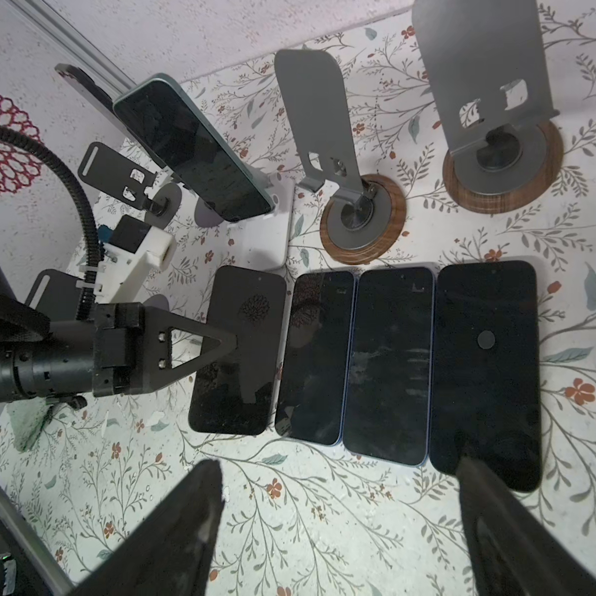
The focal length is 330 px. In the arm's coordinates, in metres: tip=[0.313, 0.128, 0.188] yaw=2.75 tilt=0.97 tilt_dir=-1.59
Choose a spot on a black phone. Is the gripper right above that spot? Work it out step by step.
Black phone: pixel (484, 396)
Going straight down, the gripper lands at: (454, 457)
Gap right in the image ≈ 0.027 m
Gap up in the image ≈ 0.037 m
Image right, in the arm's axes = (cos(yaw), sin(yaw)) = (cos(2.75), sin(2.75)) = (-0.924, 0.382)
Image up, in the arm's axes = (-sin(yaw), cos(yaw)) = (-0.382, -0.924)
Move = gap right × image right + gap up × image up = 0.027 × (-0.924, 0.382) + 0.037 × (-0.382, -0.924) = (-0.039, -0.024) m
Goal = tip + move = (0.313, 0.128) + (-0.039, -0.024) = (0.274, 0.104) m
Distance to move = √((-0.039)² + (-0.024)²) = 0.046 m
Lined up (within 0.02 m)? 0.046 ≥ 0.02, so no
